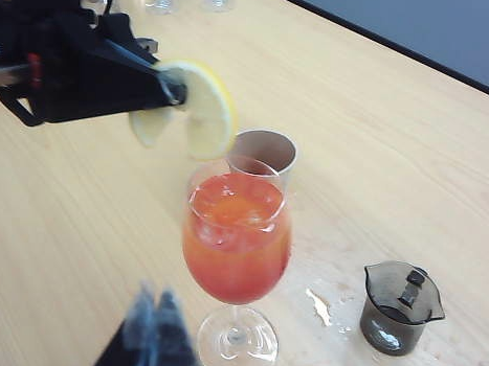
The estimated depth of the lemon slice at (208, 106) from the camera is 258 millimetres.
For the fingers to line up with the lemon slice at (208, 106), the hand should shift 9 millimetres right.
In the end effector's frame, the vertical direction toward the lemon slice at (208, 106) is down.
